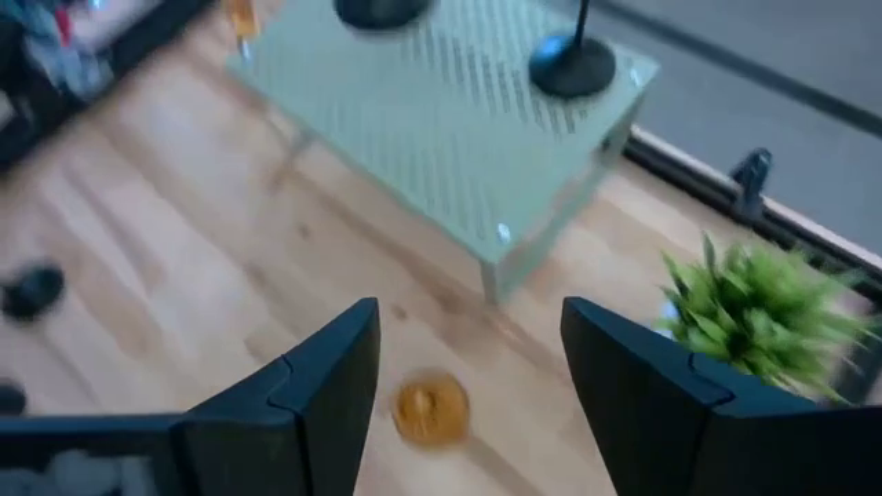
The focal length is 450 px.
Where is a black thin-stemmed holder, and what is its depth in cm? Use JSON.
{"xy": [573, 59], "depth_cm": 33.8}
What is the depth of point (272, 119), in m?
0.555
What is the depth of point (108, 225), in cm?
52.4
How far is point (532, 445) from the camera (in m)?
0.387
